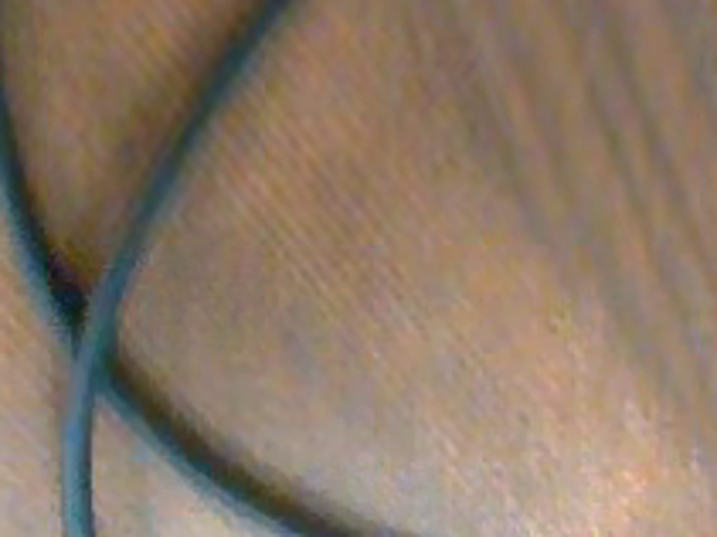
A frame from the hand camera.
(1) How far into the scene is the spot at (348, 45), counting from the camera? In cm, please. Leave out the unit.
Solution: 14.4
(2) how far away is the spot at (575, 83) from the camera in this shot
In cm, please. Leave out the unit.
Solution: 15.2
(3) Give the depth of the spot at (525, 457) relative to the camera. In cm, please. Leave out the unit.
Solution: 16.6
